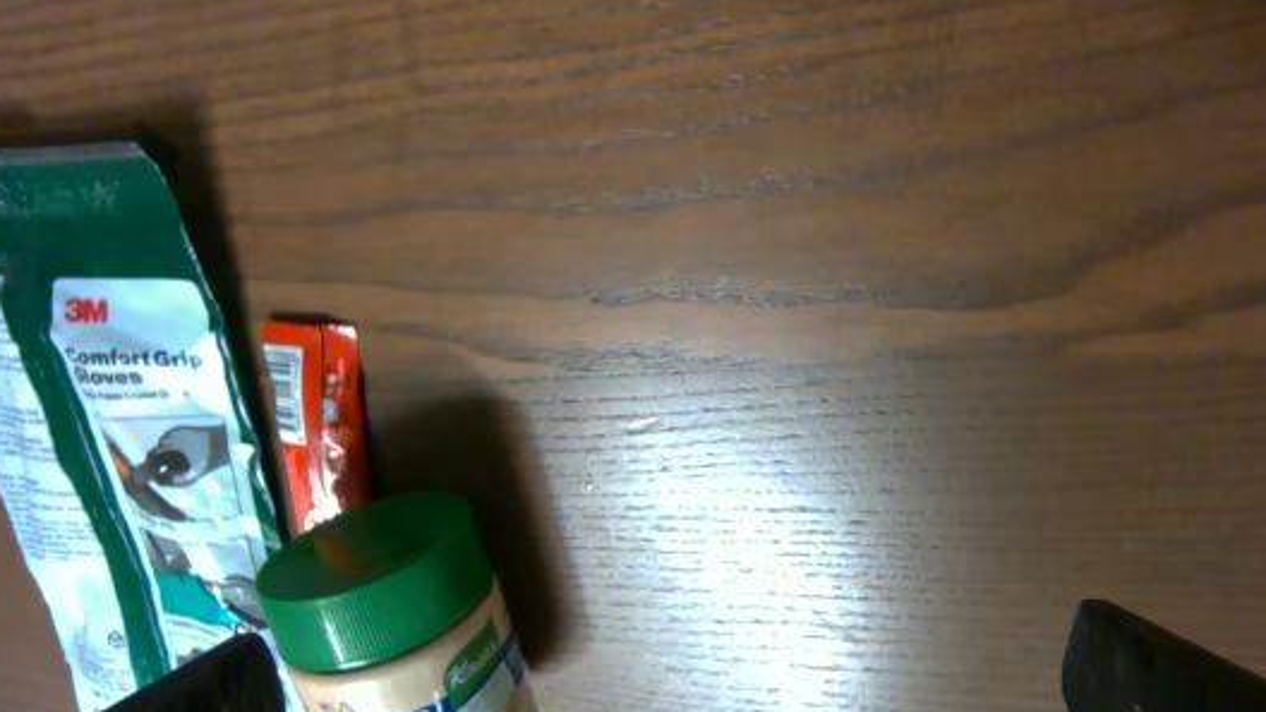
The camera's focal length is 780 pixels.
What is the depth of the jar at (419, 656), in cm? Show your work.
Actual span ≈ 6.2 cm
Endpoints: (303, 704), (509, 620)
Apparent span = sqrt((509 - 303)^2 + (704 - 620)^2) = 222 px
Distance = focal length * actual span / apparent span = 780 * 6.2 / 222 = 21.8 cm
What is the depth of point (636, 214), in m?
0.212
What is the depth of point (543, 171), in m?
0.214
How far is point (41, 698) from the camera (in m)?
0.372
